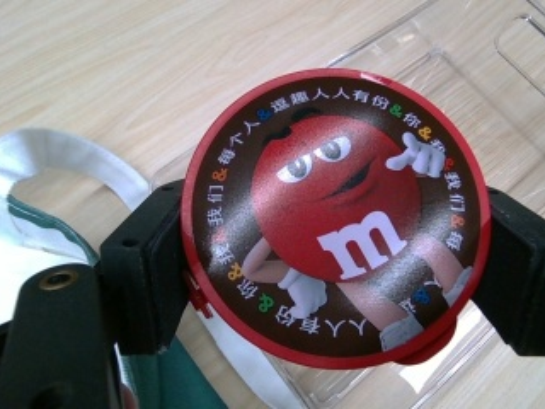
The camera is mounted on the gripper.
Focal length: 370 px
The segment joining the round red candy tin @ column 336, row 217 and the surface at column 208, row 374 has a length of 18.7 cm.
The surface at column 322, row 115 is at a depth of 8.9 cm.
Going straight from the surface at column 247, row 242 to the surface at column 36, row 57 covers 31.0 cm.
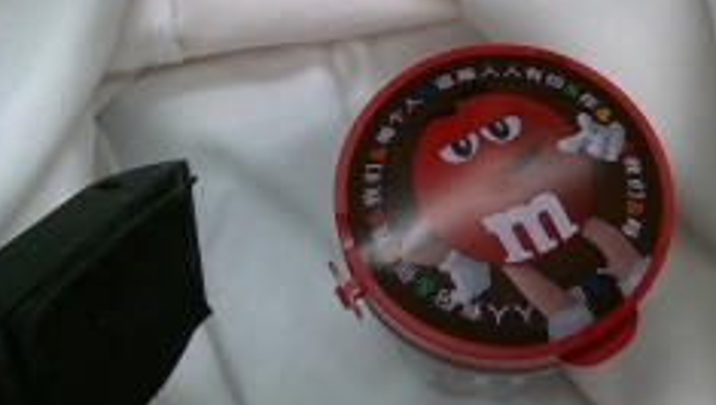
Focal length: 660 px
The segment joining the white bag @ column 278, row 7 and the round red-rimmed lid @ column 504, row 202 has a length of 11.6 cm.
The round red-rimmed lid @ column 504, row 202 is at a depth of 11.8 cm.
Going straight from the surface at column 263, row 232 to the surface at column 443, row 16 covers 8.7 cm.
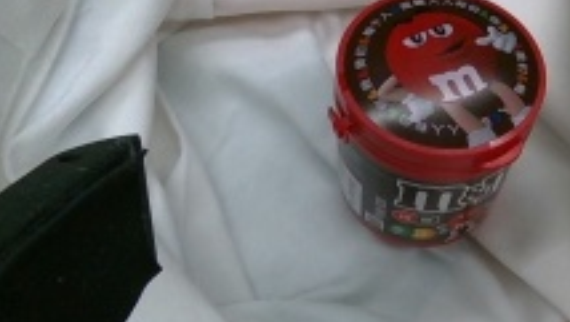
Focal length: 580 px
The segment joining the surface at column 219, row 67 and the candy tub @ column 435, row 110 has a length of 13.1 cm.
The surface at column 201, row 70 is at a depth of 27.0 cm.
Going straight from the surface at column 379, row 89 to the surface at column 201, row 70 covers 12.3 cm.
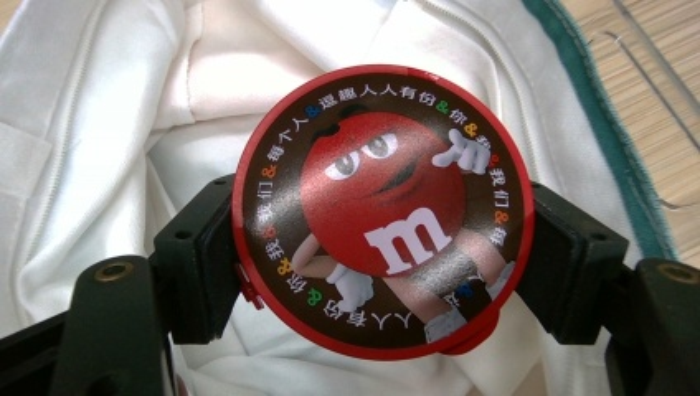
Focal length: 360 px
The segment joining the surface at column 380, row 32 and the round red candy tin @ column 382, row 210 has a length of 11.6 cm.
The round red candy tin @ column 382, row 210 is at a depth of 8.3 cm.
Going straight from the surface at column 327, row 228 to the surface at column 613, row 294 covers 6.1 cm.
